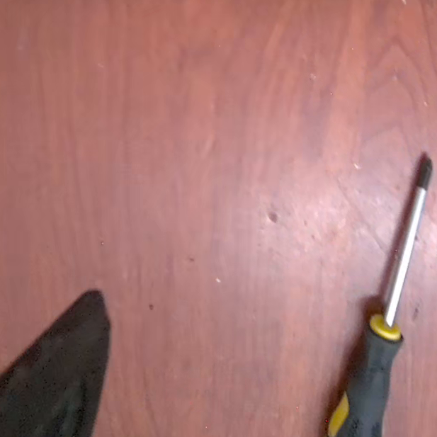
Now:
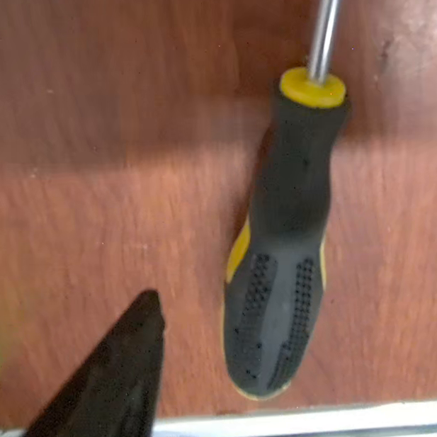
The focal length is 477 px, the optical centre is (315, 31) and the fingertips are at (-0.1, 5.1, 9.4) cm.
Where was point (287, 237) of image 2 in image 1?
[370, 411]
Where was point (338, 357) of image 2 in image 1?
out of view
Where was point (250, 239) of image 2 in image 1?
[348, 412]
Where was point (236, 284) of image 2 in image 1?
out of view
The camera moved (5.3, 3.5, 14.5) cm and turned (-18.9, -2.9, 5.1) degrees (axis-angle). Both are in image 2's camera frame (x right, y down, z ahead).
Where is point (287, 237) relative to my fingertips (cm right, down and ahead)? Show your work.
Match in image 1: (370, 411)
Lens distortion: small
Corrected for the turn = (370, 411) rotated by (18.9, 2.9, -5.1) degrees = (405, 197)
Disparity in x = 405 - 287 = 118 px
Pixels from centre = 405 - 315 = 90 px
Depth = (focal length * move right - pixels from centre * move ahead) / disparity = (477 * 5.3 - 90 * 14.5) / 118 = (2528.1 - 1305) / 118 = 1223.1 / 118 = 10.4 cm
Right of the camera ~ -0.6 cm
Down from the camera ~ 4.2 cm
From the fingertips = (right, down, depth) - fingertips = (-0.6, 4.2, 10.4) - (-0.1, 5.1, 9.4) = (-0.5, -0.9, 1.0) cm
Between the fingers? maybe
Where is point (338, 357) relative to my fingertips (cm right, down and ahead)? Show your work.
Match in image 1: out of view, so can't triangulate
Depth ~ 15.6 cm
Right of the camera ~ 0.8 cm
Down from the camera ~ 9.9 cm
From the fingertips = (right, down, depth) - fingertips = (0.8, 9.9, 15.6) - (-0.1, 5.1, 9.4) = (0.9, 4.8, 6.2) cm
Between the fingers? no
